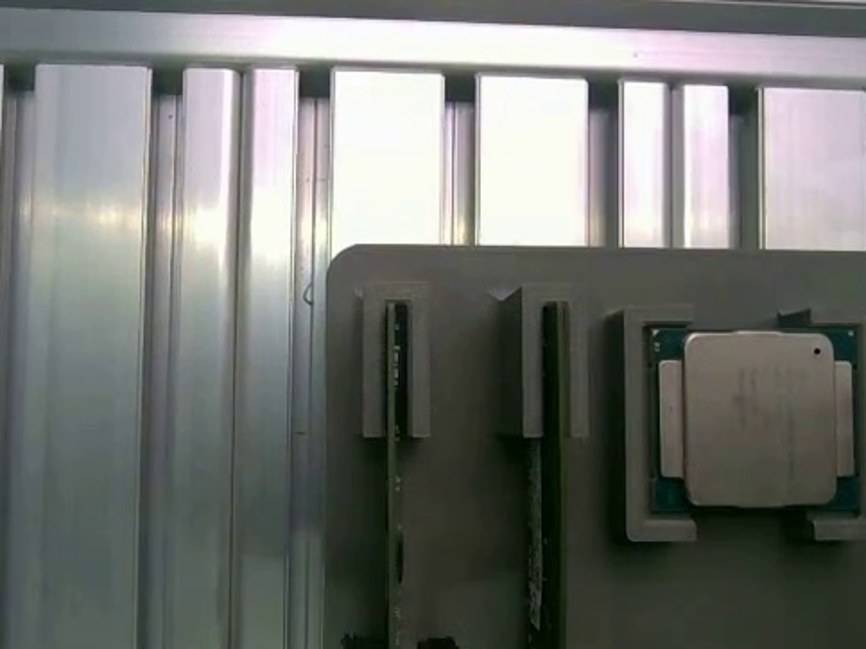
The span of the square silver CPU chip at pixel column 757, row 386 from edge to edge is 3.8 cm.
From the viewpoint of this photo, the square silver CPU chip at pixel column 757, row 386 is 17.1 cm away.
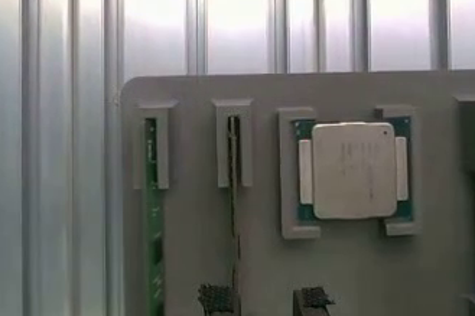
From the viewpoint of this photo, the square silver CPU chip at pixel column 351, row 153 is 25.5 cm away.
